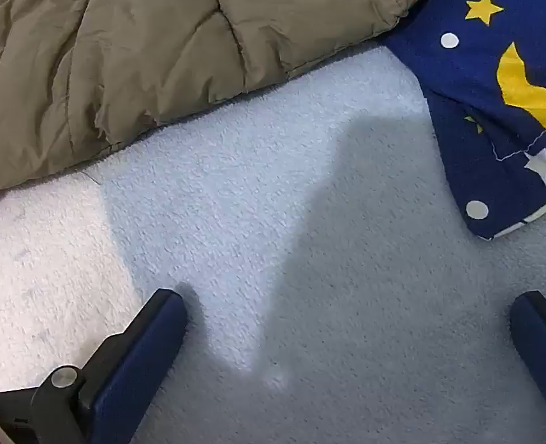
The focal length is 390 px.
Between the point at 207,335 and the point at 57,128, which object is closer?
the point at 207,335

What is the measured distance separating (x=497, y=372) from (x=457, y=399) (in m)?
0.015

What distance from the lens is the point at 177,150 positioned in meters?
0.159

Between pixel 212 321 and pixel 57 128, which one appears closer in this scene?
pixel 212 321

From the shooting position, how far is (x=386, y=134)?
0.150m

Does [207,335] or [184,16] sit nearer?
[207,335]

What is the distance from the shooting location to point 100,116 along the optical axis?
0.149 m

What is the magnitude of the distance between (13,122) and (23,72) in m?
0.027

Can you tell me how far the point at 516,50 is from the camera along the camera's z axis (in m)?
0.127

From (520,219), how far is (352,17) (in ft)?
0.368

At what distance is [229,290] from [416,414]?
0.225 ft

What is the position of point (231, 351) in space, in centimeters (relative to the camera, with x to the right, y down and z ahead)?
(-1.4, 3.9, 11.5)

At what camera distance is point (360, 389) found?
0.342 ft

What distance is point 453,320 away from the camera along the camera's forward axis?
0.109 m

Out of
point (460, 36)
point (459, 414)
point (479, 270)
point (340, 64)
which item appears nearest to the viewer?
point (459, 414)

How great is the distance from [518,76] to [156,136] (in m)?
0.156

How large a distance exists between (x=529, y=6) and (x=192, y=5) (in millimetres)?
151

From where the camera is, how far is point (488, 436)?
3.50 inches

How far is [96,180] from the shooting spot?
0.156 meters

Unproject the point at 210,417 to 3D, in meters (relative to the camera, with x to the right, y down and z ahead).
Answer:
(-0.021, 0.058, 0.106)

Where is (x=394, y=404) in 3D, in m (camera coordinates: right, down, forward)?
(0.032, 0.053, 0.100)

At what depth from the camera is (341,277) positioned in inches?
4.83

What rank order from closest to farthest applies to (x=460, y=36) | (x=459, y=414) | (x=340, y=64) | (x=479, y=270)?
(x=459, y=414) < (x=479, y=270) < (x=460, y=36) < (x=340, y=64)
